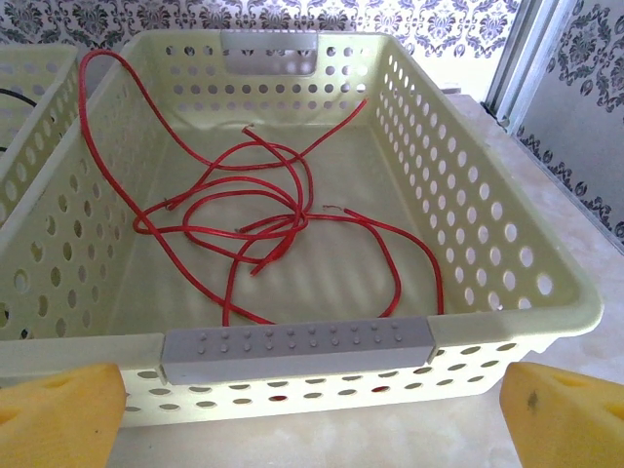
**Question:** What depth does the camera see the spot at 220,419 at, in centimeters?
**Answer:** That's 17.0 cm.

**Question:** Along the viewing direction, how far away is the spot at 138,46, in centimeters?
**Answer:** Estimated at 27.7 cm.

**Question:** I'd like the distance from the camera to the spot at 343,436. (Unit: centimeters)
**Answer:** Roughly 16.8 cm from the viewpoint.

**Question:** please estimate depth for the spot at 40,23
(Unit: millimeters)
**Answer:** 367 mm.

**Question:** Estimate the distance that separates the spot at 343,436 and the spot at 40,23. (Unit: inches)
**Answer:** Roughly 17.7 in.

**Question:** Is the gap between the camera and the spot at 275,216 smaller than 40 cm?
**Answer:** yep

